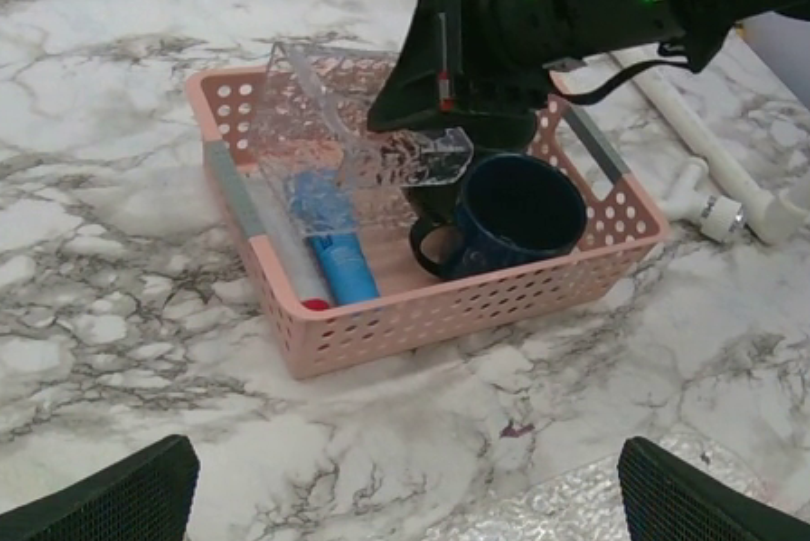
**Question:** If the navy mug at column 514, row 210 tows the small blue tube at column 333, row 250 behind it, which way is the pair heading in the image, right or left?
**Answer:** Right

**Question:** If I slice the image with a vertical cut through the gripper, which piece, left or right, would contain the small blue tube at column 333, row 250?
**Answer:** Left

